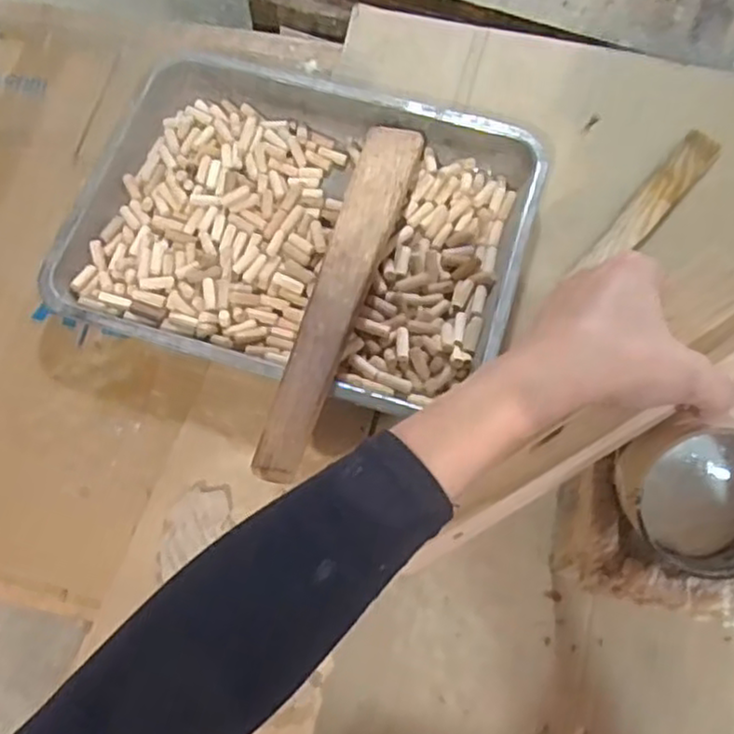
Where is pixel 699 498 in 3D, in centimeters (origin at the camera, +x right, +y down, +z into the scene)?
(19.0, 7.6, 40.5)

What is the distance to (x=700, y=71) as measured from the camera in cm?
72.8

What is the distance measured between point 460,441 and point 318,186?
456 millimetres

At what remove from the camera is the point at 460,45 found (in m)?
0.767

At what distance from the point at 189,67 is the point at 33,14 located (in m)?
0.257

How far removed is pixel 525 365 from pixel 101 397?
448 millimetres

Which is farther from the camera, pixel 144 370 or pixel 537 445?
pixel 144 370

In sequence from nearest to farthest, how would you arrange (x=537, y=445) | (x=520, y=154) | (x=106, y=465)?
(x=537, y=445) < (x=106, y=465) < (x=520, y=154)

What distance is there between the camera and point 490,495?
393mm

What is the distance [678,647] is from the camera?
1.755 ft

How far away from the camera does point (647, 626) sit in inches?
21.30

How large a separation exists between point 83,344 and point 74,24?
1.345 ft

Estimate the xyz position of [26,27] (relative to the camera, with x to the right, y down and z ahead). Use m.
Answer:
(-0.388, -0.387, 0.806)

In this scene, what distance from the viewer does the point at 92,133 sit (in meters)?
0.746

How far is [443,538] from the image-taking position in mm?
413

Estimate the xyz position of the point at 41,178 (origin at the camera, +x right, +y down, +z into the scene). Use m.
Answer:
(-0.335, -0.194, 0.727)

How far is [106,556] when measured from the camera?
1.884ft

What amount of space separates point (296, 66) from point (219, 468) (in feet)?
1.483

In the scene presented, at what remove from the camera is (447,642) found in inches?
21.40

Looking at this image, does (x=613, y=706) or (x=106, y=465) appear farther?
(x=106, y=465)

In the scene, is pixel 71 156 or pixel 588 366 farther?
pixel 71 156

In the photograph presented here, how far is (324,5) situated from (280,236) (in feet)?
1.242

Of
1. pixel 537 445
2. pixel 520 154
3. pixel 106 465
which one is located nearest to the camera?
pixel 537 445
